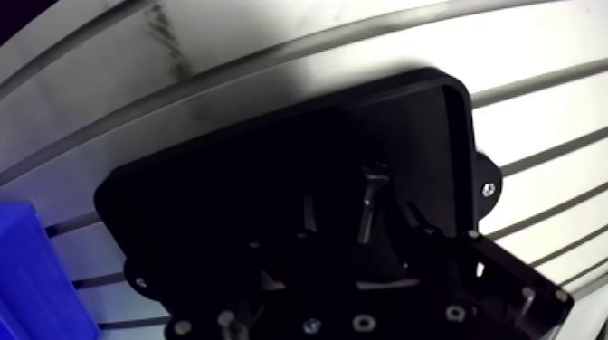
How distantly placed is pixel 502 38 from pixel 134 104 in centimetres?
19.6

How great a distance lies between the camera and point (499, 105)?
0.163 metres

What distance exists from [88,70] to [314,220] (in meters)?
0.137

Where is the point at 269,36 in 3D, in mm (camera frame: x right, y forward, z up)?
(-10, 149, 62)

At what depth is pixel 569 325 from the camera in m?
0.253

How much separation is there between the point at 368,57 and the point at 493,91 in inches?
3.01

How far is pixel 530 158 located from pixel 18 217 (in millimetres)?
331

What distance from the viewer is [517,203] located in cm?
19.3

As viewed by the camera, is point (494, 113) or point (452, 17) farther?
point (494, 113)

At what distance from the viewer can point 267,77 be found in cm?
15.8

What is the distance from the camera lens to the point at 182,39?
0.149 metres

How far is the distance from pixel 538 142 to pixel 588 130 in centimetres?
4.9

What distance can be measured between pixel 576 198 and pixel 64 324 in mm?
397

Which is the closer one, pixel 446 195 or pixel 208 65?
pixel 208 65

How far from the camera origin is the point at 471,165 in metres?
0.158

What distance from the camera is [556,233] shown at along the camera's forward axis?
8.14 inches

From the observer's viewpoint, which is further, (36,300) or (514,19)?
(36,300)

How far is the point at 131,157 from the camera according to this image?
0.176m

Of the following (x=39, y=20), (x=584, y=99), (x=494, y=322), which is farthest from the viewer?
(x=584, y=99)

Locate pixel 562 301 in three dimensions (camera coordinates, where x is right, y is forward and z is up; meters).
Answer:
(0.090, 0.083, -0.042)

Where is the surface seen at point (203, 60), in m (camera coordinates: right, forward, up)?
(-0.041, 0.153, 0.053)

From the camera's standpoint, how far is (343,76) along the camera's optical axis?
158 mm

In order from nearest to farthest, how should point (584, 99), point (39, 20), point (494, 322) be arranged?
point (494, 322), point (39, 20), point (584, 99)
